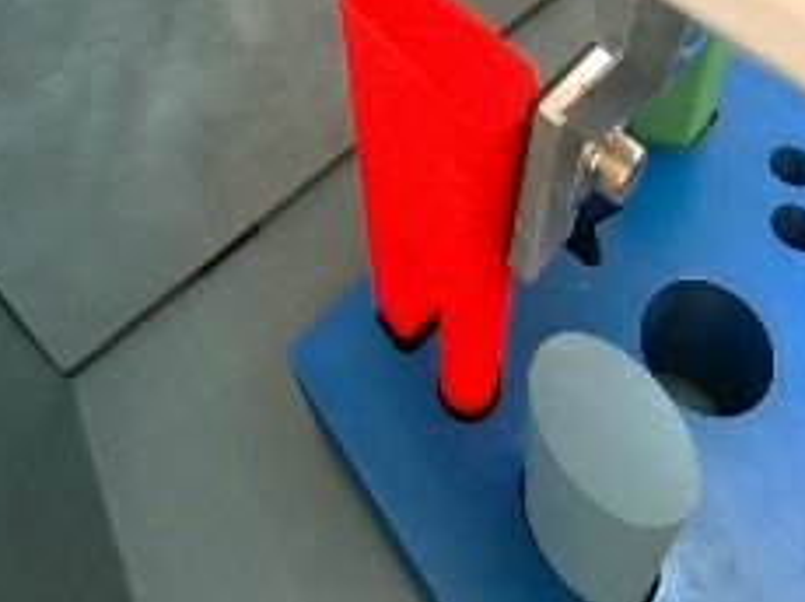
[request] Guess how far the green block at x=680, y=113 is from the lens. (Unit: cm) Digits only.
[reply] 22.9
